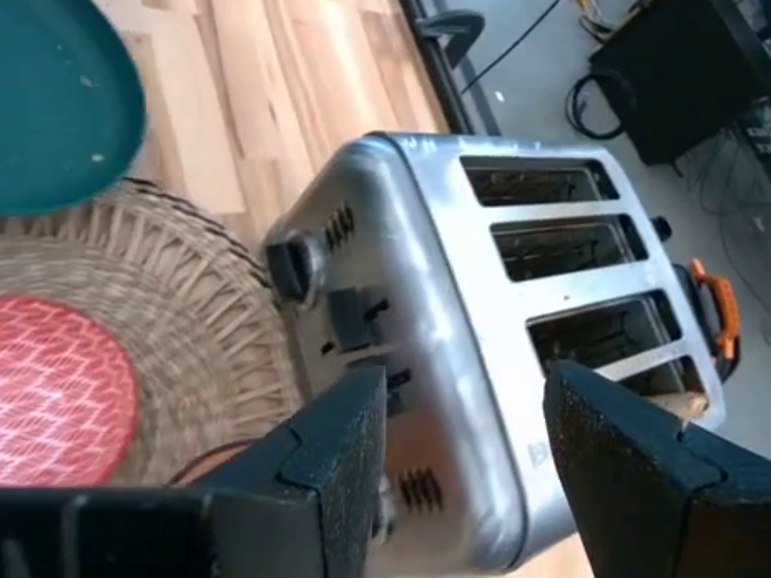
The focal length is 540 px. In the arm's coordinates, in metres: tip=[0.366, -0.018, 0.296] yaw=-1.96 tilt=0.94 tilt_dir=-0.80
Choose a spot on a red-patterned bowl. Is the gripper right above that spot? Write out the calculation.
Red-patterned bowl: pixel (14, 372)
Spot straight below the gripper: (213, 501)
Error right in the picture ~ -0.118 m
Error up in the picture ~ 0.051 m
Picture right, in the arm's axes = (cos(yaw), sin(yaw)) = (cos(-1.96), sin(-1.96)) = (-0.379, -0.925)
Picture up, in the arm's axes = (-sin(yaw), cos(yaw)) = (0.925, -0.379)
Move = error right * picture right + error up * picture up = -0.118 * (-0.379, -0.925) + 0.051 * (0.925, -0.379) = (0.092, 0.090) m
Target = tip + move = (0.366, -0.018) + (0.092, 0.090) = (0.458, 0.072) m
Distance to move = sqrt(0.092**2 + 0.090**2) = 0.129 m
Lined up (within 0.02 m)? 0.129 >= 0.02, so no
